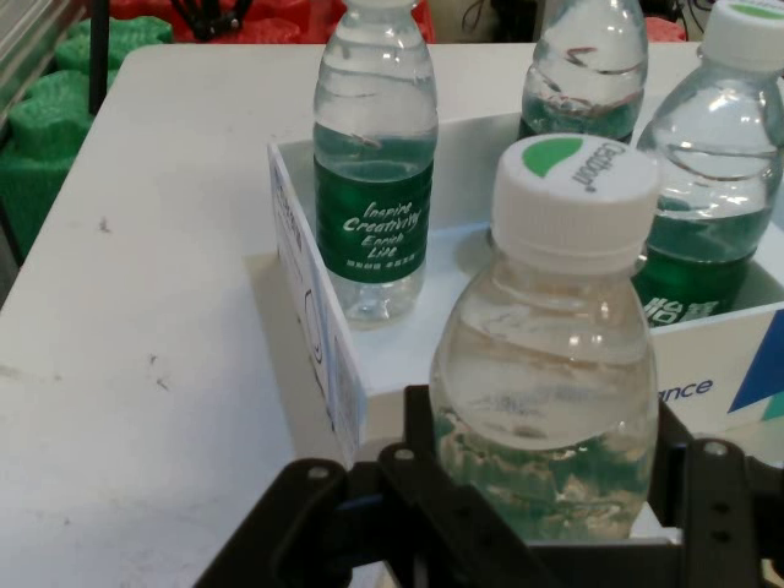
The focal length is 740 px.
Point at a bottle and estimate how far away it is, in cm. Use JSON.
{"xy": [374, 103], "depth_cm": 33.0}
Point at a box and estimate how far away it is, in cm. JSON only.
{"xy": [719, 364], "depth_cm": 32.6}
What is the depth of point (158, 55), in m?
0.699
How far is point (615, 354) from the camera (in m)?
0.145
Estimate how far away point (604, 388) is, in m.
0.146
